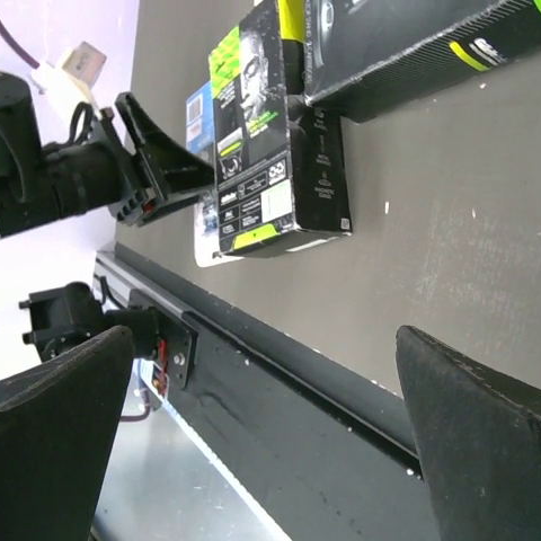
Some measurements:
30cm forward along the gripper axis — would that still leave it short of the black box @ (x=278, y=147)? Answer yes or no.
no
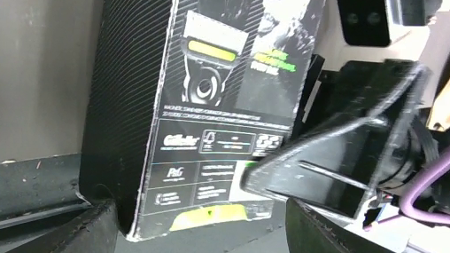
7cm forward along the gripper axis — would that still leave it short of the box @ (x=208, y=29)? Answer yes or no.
no
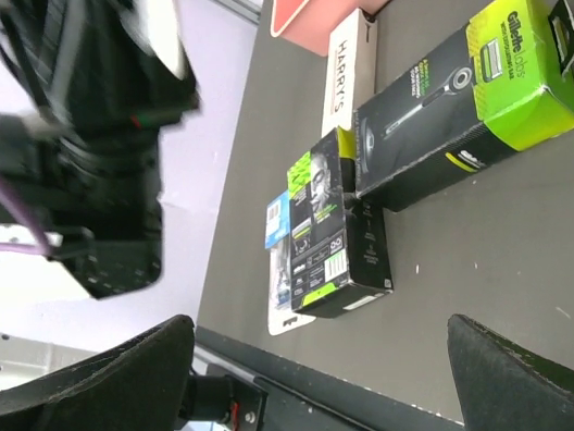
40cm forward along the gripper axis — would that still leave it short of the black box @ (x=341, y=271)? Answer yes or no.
no
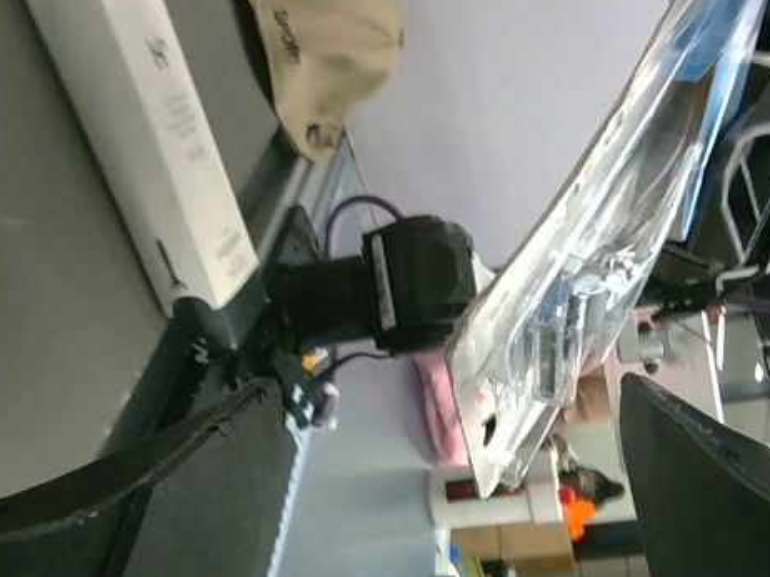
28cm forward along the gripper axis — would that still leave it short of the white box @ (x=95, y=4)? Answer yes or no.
no
